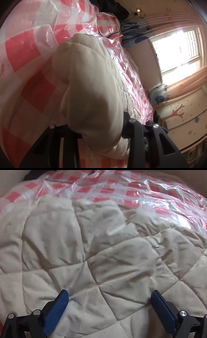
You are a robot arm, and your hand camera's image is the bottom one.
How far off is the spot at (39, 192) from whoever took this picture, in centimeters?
32.5 cm

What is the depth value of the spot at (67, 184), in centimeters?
40.5 cm

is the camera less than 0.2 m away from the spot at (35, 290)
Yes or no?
Yes

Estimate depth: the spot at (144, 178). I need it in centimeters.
44.7 cm

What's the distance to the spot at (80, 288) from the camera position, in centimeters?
13.2 cm

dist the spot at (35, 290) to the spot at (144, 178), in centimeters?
66.4 cm

